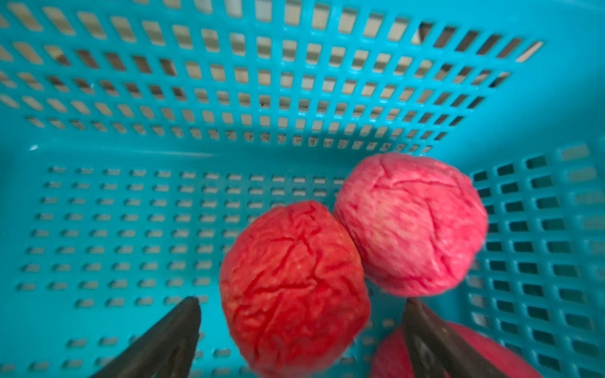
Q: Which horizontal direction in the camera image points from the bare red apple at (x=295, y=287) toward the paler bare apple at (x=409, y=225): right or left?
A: Right
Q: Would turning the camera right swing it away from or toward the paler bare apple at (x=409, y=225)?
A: Toward
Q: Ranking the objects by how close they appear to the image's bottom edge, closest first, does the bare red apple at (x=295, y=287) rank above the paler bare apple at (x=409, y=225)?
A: Yes
